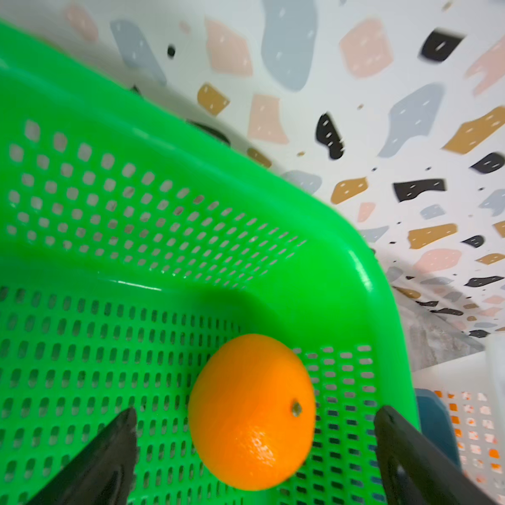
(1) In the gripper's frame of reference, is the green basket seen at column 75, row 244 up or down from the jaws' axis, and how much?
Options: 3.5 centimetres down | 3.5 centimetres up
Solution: 3.5 centimetres up
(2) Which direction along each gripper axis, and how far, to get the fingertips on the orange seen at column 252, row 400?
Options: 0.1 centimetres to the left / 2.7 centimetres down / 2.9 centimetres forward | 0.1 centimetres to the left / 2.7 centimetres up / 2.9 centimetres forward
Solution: 0.1 centimetres to the left / 2.7 centimetres down / 2.9 centimetres forward
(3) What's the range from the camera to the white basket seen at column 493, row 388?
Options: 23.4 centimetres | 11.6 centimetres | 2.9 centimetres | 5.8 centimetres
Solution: 23.4 centimetres
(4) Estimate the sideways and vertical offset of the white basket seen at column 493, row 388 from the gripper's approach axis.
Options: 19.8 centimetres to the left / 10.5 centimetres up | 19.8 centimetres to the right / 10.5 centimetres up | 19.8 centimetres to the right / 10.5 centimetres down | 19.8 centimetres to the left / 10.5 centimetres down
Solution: 19.8 centimetres to the right / 10.5 centimetres down
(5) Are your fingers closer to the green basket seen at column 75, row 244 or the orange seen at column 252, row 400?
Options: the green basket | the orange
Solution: the orange
